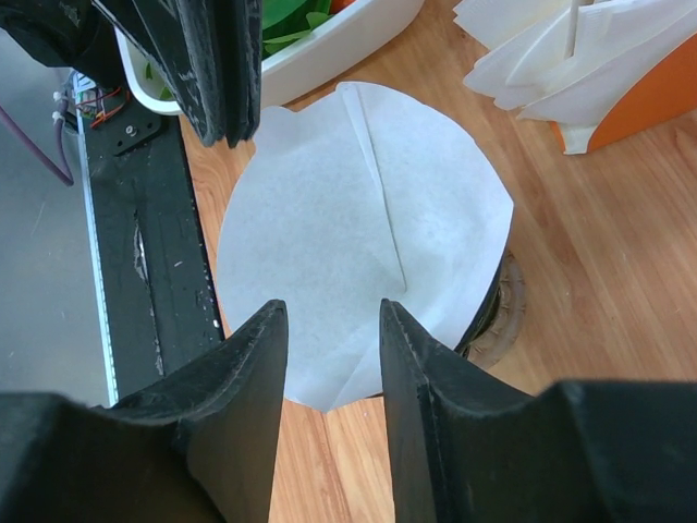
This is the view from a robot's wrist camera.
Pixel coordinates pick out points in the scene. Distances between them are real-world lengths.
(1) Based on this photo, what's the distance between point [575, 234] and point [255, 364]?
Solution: 10.8 in
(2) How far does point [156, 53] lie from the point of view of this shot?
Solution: 5.6 in
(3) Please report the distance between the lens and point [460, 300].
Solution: 5.8 in
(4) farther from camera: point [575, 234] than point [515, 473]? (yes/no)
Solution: yes
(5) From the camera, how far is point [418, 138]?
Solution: 6.2 in
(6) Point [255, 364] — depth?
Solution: 3.7 in
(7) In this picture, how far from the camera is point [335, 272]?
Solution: 6.6 in
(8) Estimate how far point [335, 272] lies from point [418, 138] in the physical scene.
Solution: 2.1 in
